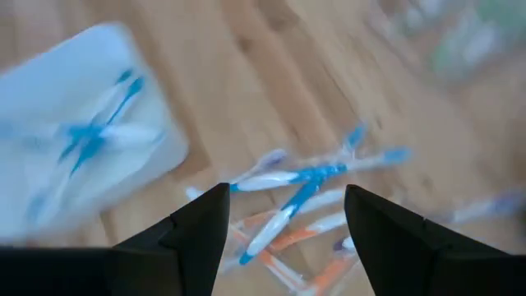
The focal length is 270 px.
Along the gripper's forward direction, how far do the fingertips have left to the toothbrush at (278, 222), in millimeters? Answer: 130 millimeters from the fingertips.
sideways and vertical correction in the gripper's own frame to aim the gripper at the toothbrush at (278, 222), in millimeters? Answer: It's 4 millimeters right and 108 millimeters down in the gripper's frame.
